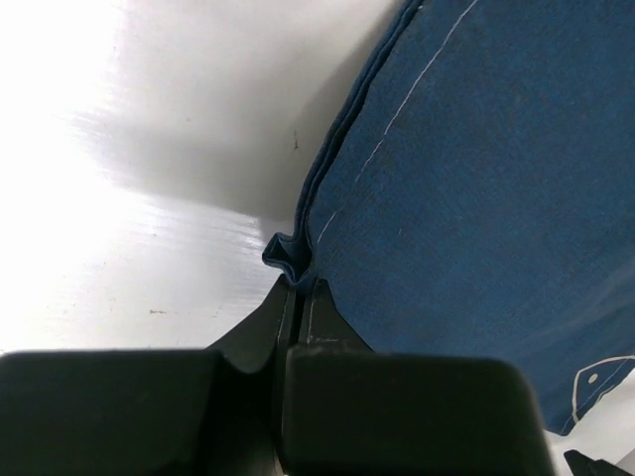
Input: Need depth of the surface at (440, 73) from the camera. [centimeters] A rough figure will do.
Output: 15cm
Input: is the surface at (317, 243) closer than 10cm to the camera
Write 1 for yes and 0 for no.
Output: 0
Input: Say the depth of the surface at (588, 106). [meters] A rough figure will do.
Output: 0.18m
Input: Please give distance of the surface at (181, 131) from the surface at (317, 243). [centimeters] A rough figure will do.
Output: 7cm
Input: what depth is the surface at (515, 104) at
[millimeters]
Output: 169mm
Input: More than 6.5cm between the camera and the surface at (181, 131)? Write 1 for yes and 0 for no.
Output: 1
